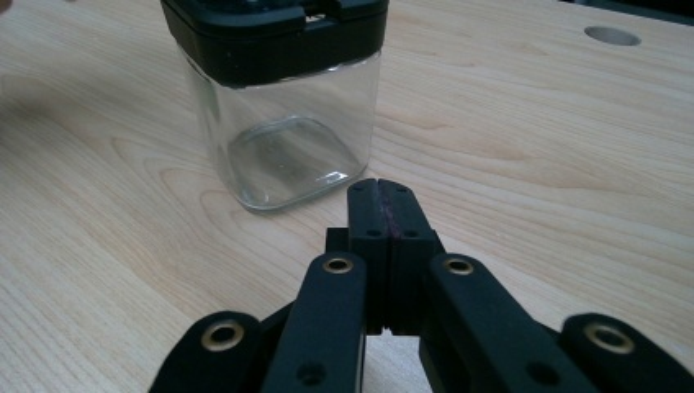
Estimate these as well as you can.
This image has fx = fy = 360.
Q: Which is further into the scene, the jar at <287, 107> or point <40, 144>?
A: Point <40, 144>.
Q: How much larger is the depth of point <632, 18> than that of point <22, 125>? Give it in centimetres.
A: 17.2 cm.
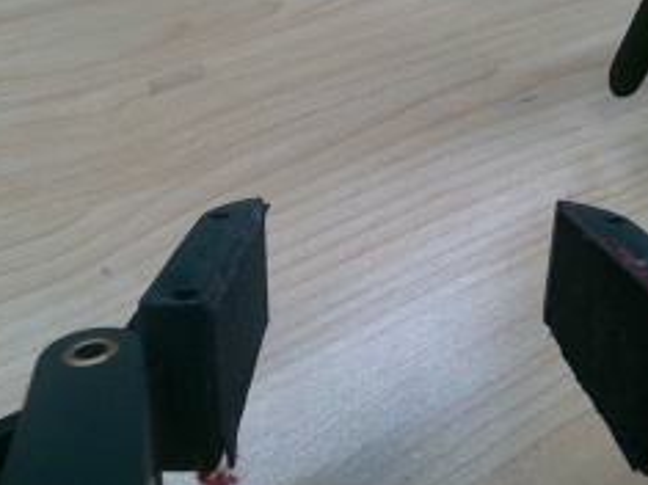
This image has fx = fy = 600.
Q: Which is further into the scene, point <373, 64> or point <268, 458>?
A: Point <373, 64>.
